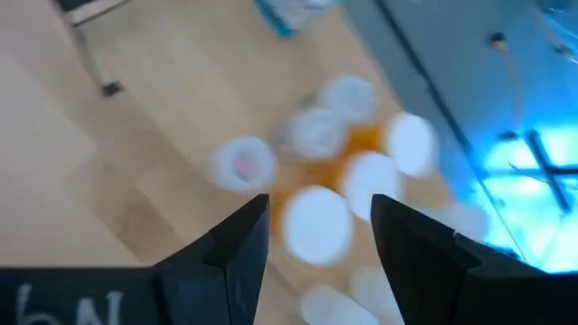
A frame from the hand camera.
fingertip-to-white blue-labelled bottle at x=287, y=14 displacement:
0.5 inches left; 3.2 inches up; 5.6 inches forward.
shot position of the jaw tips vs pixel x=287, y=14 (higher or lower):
Lower.
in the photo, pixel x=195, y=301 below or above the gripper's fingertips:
Below.
